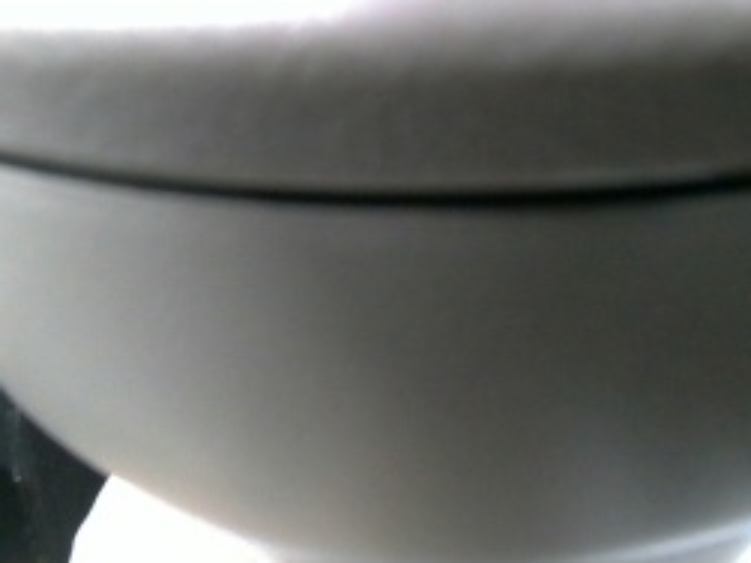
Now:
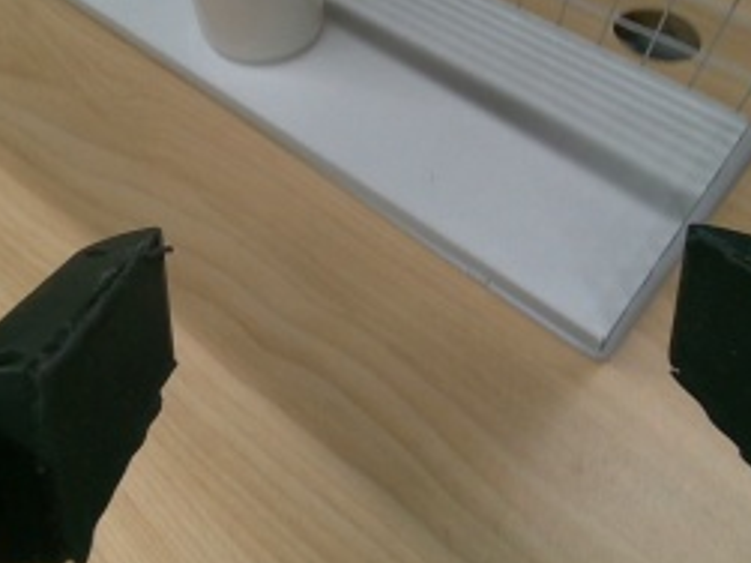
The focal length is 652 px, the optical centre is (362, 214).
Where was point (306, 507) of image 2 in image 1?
out of view
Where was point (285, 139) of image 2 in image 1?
out of view
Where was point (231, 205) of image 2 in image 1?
out of view
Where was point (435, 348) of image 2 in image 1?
out of view
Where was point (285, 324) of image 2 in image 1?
out of view
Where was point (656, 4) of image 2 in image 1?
out of view
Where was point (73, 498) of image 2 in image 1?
on the gripper
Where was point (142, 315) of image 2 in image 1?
on the gripper
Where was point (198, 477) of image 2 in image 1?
out of view
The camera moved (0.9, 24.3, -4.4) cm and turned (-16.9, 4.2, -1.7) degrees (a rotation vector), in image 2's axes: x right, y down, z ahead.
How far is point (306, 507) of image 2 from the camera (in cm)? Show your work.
Match in image 1: out of view, so can't triangulate
Estimated depth ≈ 22.2 cm
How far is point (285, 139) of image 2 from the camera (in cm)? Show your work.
Match in image 1: out of view, so can't triangulate
Estimated depth ≈ 31.0 cm
